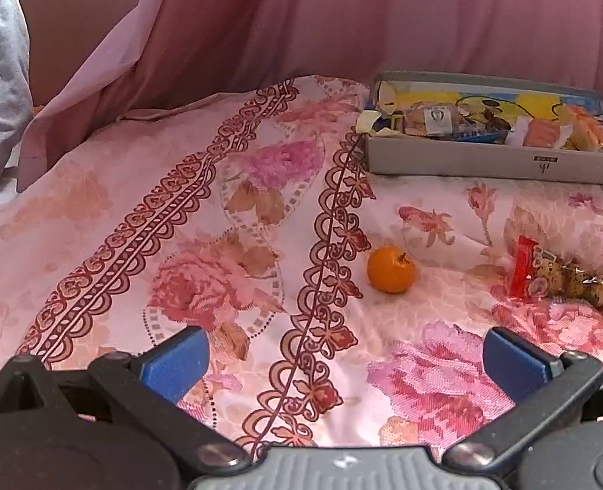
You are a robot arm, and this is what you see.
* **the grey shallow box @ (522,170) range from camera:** 0.361 m
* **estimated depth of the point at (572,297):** 0.311 m
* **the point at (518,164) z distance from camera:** 0.357 m
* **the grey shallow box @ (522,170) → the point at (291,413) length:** 0.298 m
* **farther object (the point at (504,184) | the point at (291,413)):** The point at (504,184)
